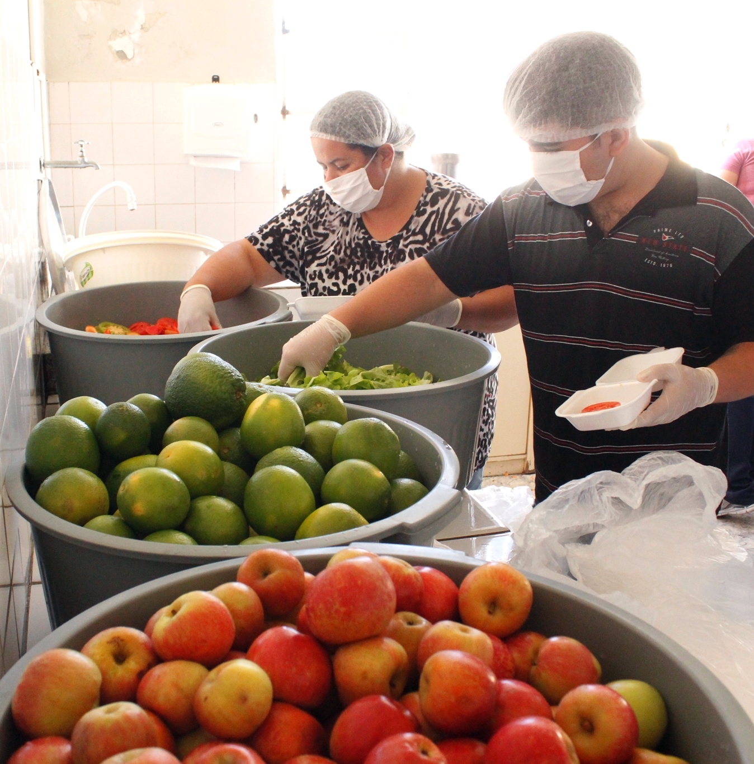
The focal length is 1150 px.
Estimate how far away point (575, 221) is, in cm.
168.9
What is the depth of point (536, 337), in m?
1.769
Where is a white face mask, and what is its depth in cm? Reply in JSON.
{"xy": [565, 176], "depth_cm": 163.0}
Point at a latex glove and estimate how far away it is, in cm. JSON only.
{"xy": [676, 393], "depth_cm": 151.8}
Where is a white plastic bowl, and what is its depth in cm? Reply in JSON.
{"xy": [607, 416], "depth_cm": 141.0}
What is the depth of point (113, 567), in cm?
111.8
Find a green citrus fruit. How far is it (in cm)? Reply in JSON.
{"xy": [205, 389], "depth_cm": 132.2}
